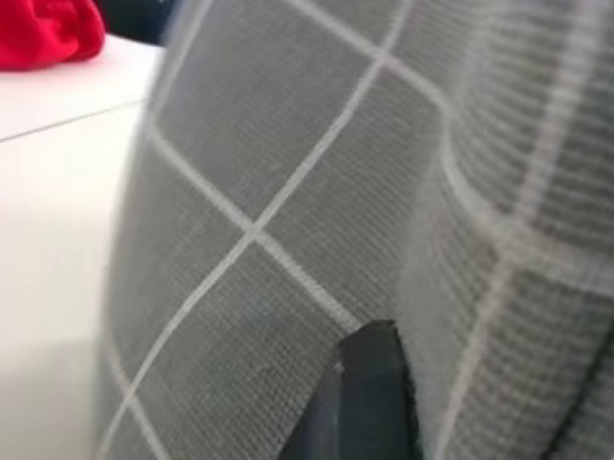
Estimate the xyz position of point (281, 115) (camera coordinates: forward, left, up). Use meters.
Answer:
(0.123, 0.004, 0.018)

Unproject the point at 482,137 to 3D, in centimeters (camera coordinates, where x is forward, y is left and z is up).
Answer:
(6.5, -1.5, 0.8)

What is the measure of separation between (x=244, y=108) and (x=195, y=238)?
0.075 feet

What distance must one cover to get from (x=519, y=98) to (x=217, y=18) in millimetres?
86

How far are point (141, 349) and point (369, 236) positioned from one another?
48mm

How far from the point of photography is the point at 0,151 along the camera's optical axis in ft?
1.25

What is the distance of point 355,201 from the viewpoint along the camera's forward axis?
4.21 inches

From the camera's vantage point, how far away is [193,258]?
0.13 metres

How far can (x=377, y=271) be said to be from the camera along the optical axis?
98mm

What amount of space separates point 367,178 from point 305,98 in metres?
0.02

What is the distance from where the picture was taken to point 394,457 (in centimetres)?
6.1

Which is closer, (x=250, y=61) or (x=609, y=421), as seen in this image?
(x=609, y=421)

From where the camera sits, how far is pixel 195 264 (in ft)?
0.41

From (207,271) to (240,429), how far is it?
2.9 centimetres

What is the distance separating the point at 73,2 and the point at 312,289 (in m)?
0.59

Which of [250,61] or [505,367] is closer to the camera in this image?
[505,367]

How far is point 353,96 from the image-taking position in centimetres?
11.5

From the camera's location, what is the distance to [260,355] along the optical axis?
10.6cm

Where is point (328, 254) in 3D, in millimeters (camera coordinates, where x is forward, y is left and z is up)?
(106, -3, -4)

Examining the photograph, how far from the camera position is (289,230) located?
0.11 metres
